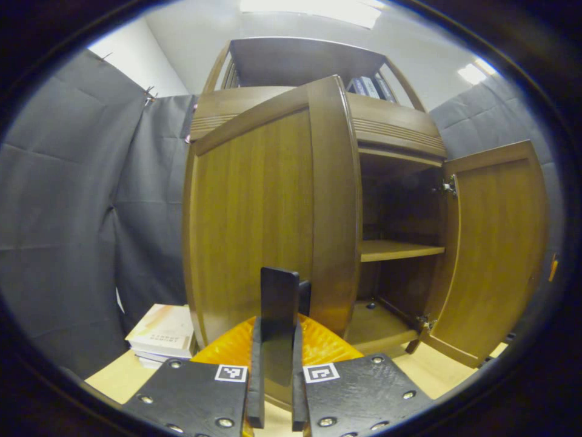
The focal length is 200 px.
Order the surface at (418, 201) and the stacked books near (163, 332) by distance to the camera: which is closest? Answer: The stacked books near (163, 332).
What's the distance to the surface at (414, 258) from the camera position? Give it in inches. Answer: 19.3 inches.
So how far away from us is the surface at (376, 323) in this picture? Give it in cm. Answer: 49.1 centimetres.
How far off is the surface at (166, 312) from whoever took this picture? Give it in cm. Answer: 48.4 centimetres.
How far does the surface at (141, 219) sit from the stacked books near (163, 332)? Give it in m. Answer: 0.644 metres.
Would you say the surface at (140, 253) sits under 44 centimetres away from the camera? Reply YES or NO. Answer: NO.
